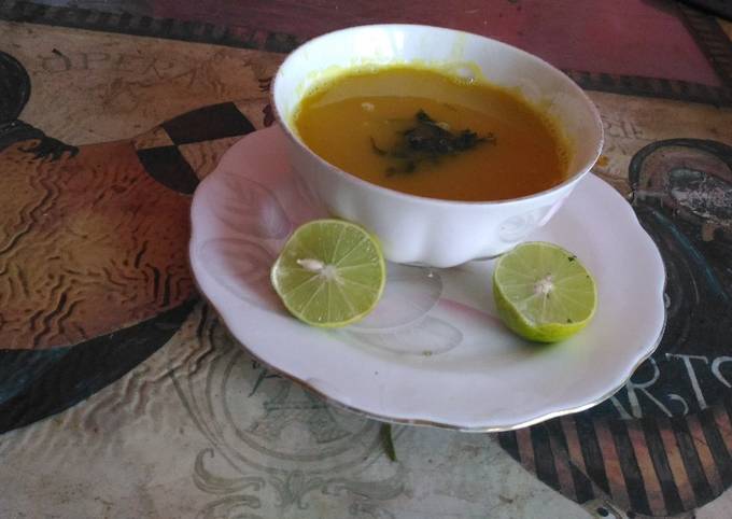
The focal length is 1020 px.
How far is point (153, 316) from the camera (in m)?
0.390
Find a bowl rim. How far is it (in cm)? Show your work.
Pixel: (424, 198)
Edge pixels: (269, 95), (602, 143)
Span in the image = √((602 − 269)² + (143 − 95)²) = 336 px
Real span ≈ 12.7 cm
Depth = focal length × real span ÷ span in the image = 1020 × 12.7 ÷ 336 = 38.6 cm
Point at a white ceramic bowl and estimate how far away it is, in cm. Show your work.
Pixel: (414, 212)
Edge pixels: (272, 93), (576, 183)
Span in the image = √((576 − 272)² + (183 − 93)²) = 317 px
Real span ≈ 12.3 cm
Depth = focal length × real span ÷ span in the image = 1020 × 12.3 ÷ 317 = 39.6 cm
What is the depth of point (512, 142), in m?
0.449
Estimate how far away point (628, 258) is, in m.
0.414
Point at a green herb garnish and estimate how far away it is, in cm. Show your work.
Pixel: (427, 144)
Edge pixels: (377, 154), (492, 134)
Span in the image = √((492 − 377)² + (154 − 134)²) = 117 px
Real span ≈ 5.0 cm
Depth = focal length × real span ÷ span in the image = 1020 × 5.0 ÷ 117 = 43.6 cm
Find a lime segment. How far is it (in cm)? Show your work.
Pixel: (329, 272)
Edge pixels: (273, 285), (383, 261)
Span in the image = √((383 − 273)² + (285 − 261)²) = 113 px
Real span ≈ 4.1 cm
Depth = focal length × real span ÷ span in the image = 1020 × 4.1 ÷ 113 = 37.0 cm
